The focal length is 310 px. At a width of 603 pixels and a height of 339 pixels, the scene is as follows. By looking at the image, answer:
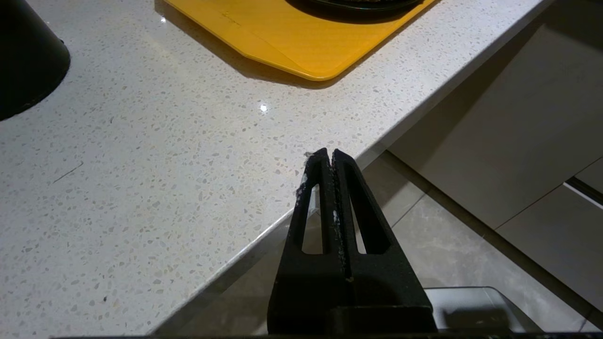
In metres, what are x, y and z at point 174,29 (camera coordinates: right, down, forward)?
(-0.143, -0.159, 0.347)

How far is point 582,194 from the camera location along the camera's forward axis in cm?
69.6

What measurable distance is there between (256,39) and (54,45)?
20.3cm

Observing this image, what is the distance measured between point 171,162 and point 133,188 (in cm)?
3.5

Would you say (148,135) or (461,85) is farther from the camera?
(461,85)

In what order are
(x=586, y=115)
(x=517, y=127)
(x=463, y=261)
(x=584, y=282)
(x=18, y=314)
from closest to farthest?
(x=18, y=314) < (x=586, y=115) < (x=517, y=127) < (x=584, y=282) < (x=463, y=261)

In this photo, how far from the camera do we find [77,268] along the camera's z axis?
20.7 cm

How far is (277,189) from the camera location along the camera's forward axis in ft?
0.782

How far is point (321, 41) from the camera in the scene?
0.327m

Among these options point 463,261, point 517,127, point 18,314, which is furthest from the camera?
point 463,261

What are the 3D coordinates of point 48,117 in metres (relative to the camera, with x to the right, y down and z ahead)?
(-0.231, -0.048, 0.280)

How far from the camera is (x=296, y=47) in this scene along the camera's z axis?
32.2 centimetres

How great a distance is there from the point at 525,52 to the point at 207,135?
26.04 inches

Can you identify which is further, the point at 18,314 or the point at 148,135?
the point at 148,135

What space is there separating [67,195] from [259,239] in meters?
0.155

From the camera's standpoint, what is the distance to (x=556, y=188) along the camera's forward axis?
0.735 metres

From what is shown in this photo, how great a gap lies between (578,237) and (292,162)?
0.893 meters

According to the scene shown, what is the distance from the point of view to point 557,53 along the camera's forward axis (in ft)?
1.880

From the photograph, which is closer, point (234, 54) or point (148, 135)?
point (148, 135)

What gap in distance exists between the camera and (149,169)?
24.9cm

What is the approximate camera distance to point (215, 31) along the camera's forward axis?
11.55 inches

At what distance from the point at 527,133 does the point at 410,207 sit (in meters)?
0.497

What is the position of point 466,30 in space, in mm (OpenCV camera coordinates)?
(184, -155, 341)
